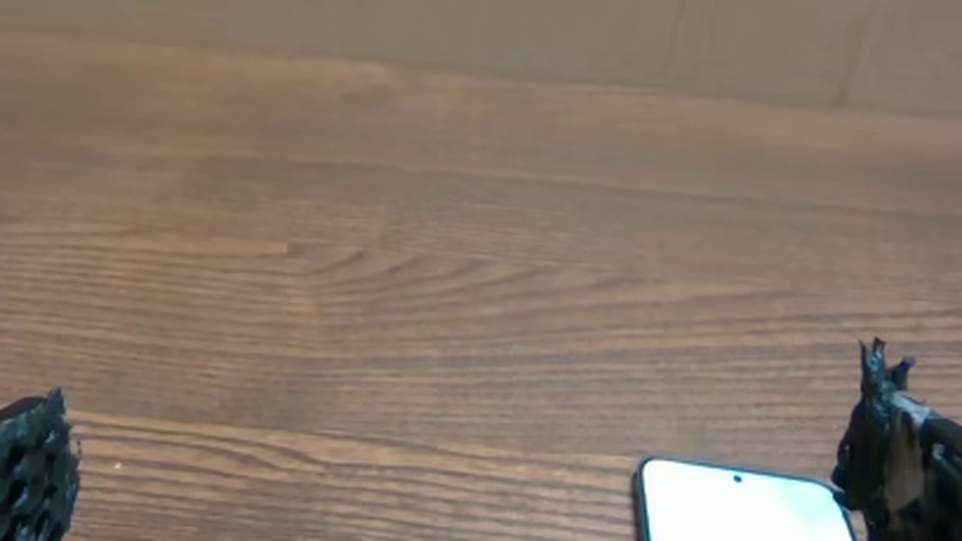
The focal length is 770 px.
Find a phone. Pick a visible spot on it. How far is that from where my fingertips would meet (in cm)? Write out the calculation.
Where the fingertips would meet: pixel (432, 441), depth ≈ 9.5 cm
Phone: pixel (749, 532), depth ≈ 27.5 cm
Forward = object depth - fingertip depth = 27.5 - 9.5 = 18.0 cm
Right of the fingertips ≈ 11.3 cm
Down from the fingertips ≈ 9.7 cm
Total distance = sqrt(forward^2 + right^2 + down^2) = sqrt(18.0^2 + 11.3^2 + 9.7^2) = 23.4 cm
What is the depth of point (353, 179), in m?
0.464
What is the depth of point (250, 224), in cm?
41.7
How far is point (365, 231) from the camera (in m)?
0.418
